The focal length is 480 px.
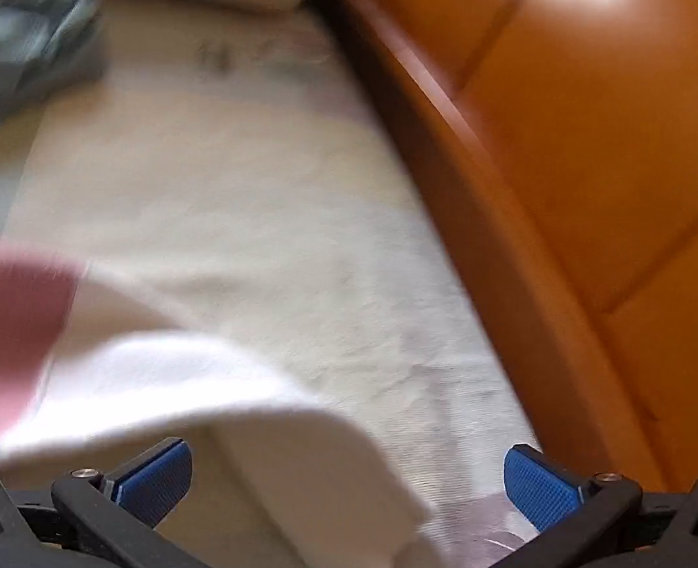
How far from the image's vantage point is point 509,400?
26.3cm

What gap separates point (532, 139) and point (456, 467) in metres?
0.198

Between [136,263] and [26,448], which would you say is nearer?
[26,448]

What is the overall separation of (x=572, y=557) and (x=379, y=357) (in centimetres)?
19.1

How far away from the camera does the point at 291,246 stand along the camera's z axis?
271 mm

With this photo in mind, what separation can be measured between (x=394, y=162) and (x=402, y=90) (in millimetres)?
60

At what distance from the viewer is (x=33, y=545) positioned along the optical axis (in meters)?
0.054

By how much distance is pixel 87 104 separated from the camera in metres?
0.266

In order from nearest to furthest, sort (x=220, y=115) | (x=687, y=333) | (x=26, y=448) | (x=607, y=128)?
(x=26, y=448), (x=687, y=333), (x=607, y=128), (x=220, y=115)

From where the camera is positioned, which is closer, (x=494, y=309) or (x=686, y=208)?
(x=686, y=208)

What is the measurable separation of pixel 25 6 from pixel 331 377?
0.368 meters

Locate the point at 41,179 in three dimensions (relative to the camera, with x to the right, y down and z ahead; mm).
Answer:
(-161, -59, 218)

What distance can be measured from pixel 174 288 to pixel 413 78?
24.3 cm

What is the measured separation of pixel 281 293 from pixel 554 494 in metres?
0.175

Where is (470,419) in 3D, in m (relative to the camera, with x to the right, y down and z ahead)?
(0.066, 0.072, 0.253)

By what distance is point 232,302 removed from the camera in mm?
228

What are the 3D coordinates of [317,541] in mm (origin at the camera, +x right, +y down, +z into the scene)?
(-12, 95, 163)

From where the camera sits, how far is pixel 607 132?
23.9 cm

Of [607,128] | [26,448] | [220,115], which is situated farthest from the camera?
[220,115]

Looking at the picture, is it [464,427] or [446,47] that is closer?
[464,427]

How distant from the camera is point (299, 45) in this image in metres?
0.443

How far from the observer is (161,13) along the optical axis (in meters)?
0.373

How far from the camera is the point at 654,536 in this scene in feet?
0.239
